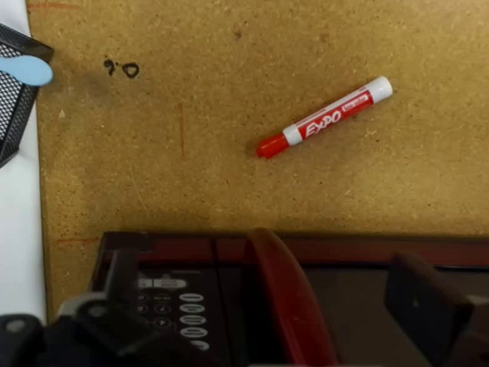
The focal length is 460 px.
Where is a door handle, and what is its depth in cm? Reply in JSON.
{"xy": [289, 302], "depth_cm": 26.4}
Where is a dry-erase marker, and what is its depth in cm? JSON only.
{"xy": [324, 118], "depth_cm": 38.9}
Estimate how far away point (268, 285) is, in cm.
28.4
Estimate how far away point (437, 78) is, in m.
0.393
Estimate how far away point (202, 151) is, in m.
0.417
